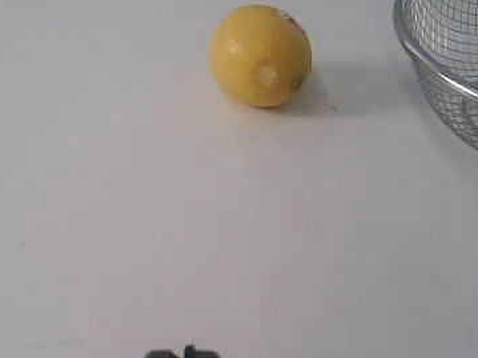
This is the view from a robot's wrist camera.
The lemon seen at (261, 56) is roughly 2 inches across.
